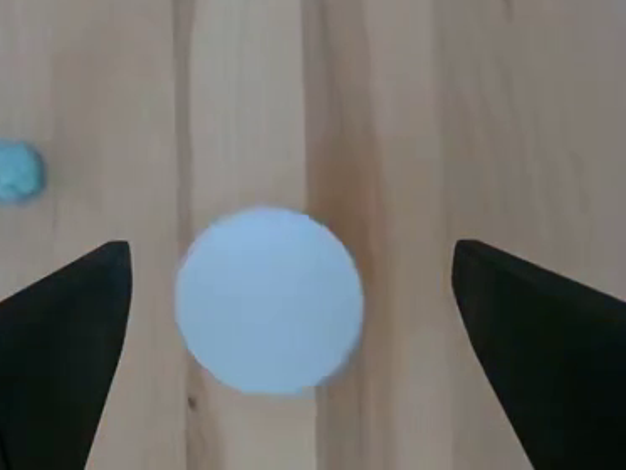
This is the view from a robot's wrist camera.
### Could you tell me the width of the white cap at <269, 299>, in cm?
I'd put it at 4.5 cm.

### Tell me the distance from the viewpoint to the white cap at <269, 299>. Answer in cm.
It's roughly 13.2 cm from the lens.

